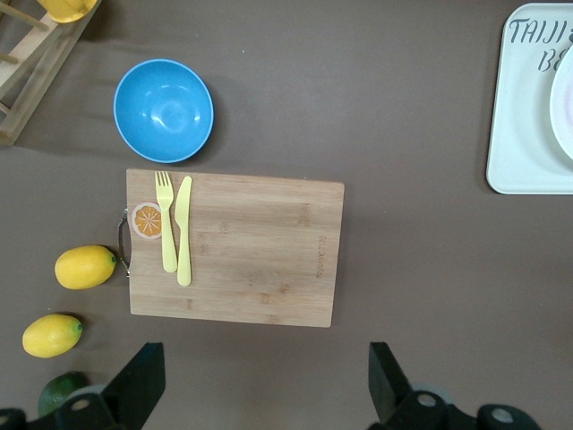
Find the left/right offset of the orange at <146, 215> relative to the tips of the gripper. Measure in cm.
20.9 cm left
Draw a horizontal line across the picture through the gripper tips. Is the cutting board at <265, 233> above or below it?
above
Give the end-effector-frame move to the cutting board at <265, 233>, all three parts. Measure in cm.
2.7 cm left, 0.7 cm up, 37.5 cm forward
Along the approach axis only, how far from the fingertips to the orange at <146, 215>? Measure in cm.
36.8 cm
